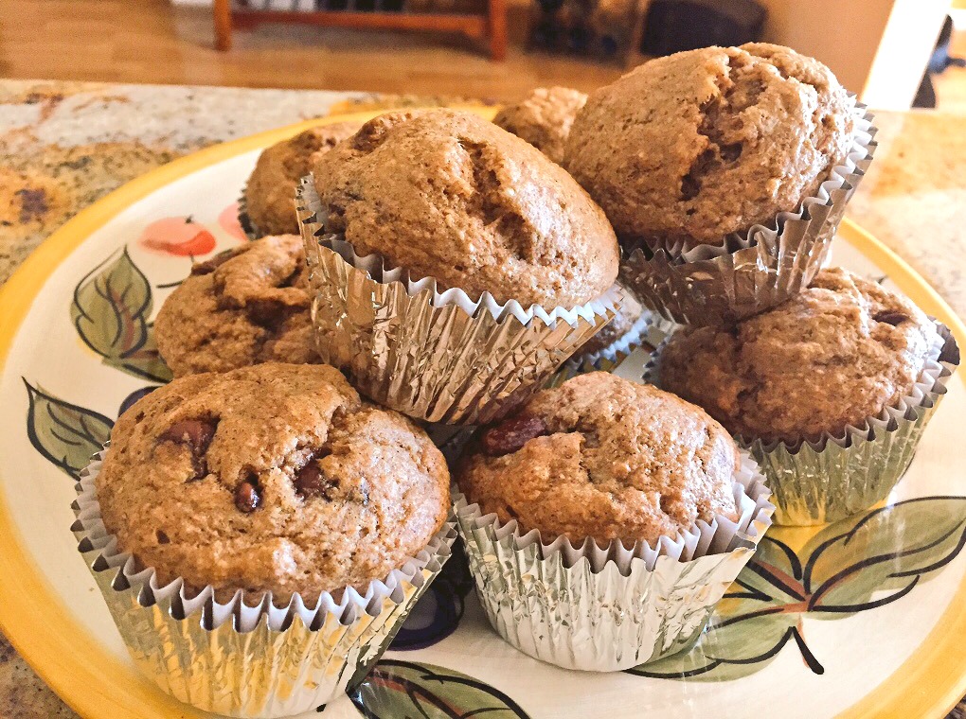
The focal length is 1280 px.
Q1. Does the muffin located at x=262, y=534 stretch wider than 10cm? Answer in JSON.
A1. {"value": false}

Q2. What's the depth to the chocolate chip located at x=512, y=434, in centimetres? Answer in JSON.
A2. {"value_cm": 26.6}

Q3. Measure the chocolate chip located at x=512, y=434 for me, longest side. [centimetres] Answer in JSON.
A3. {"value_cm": 1.4}

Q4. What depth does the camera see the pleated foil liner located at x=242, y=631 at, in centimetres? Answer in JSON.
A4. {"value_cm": 22.3}

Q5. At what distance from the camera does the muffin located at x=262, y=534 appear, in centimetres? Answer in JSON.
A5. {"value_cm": 23.1}

